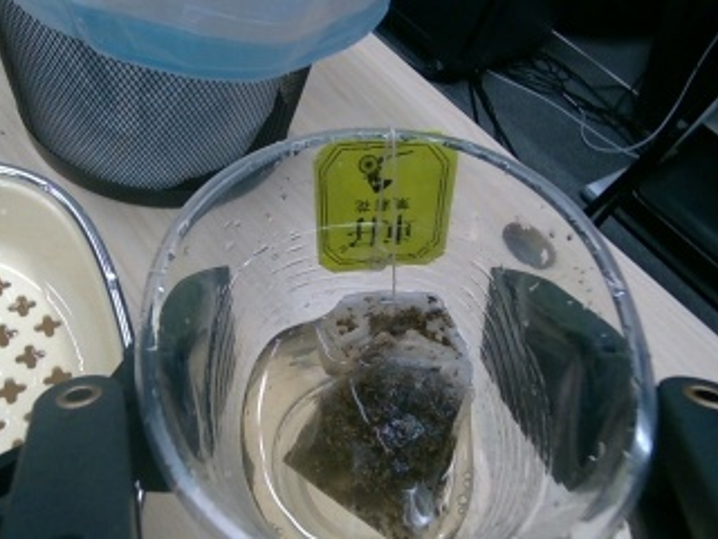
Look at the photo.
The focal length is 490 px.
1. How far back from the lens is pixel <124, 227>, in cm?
29.8
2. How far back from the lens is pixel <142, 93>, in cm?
24.6
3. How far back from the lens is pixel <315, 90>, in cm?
45.3
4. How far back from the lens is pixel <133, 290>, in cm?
27.4
